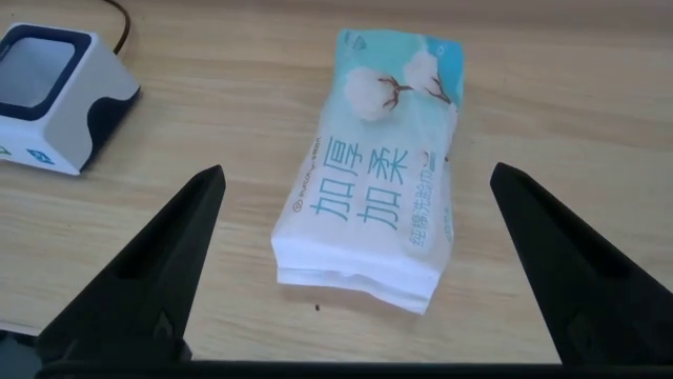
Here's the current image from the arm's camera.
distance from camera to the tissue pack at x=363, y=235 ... 20.4 centimetres
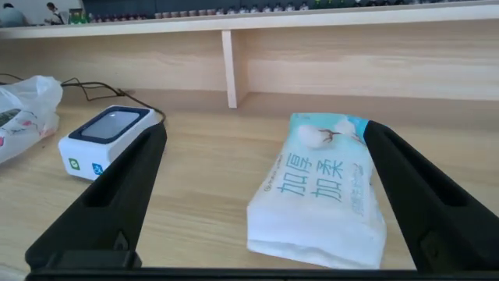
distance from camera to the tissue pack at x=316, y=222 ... 19.5 centimetres
